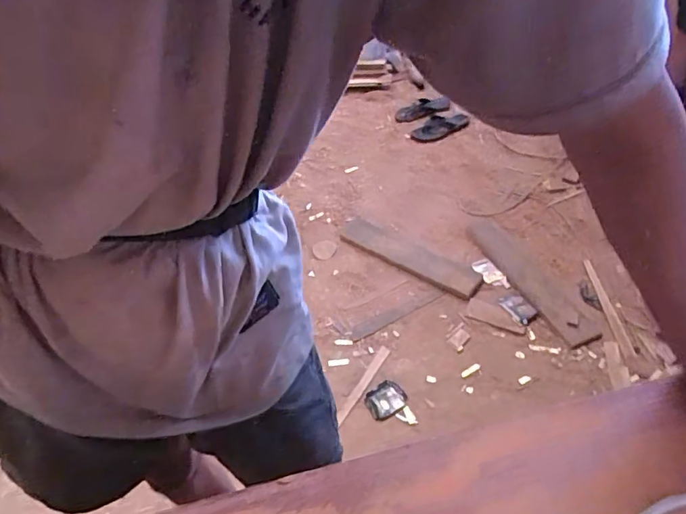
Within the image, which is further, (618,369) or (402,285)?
(402,285)

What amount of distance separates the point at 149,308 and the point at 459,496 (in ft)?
0.940

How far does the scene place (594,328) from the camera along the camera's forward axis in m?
1.445

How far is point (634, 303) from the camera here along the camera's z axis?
4.927 feet

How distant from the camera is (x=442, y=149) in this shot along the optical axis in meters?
2.200

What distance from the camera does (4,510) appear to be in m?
1.242

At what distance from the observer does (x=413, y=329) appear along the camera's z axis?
152.7 cm

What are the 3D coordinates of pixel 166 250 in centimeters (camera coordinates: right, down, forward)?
(-14.6, -0.5, 41.6)

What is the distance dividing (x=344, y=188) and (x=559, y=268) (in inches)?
34.56

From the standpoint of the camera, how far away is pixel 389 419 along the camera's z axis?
52.08 inches

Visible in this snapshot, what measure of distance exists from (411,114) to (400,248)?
934 millimetres

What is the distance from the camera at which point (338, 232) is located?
5.991 feet

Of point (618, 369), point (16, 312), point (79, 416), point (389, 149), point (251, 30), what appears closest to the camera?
point (251, 30)

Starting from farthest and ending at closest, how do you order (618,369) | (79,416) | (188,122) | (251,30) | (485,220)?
(485,220)
(618,369)
(79,416)
(188,122)
(251,30)

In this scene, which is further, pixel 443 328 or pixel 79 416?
pixel 443 328

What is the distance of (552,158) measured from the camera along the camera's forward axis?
82.53 inches

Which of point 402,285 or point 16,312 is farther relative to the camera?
point 402,285

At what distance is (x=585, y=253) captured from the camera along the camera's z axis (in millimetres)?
1660

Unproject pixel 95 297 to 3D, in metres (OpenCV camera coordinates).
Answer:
(-0.202, 0.033, 0.409)

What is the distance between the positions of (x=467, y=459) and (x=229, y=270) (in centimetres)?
25.6

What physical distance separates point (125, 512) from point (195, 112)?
130.6 cm

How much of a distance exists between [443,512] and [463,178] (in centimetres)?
180.4

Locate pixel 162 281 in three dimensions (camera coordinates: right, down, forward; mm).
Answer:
(-151, 20, 422)
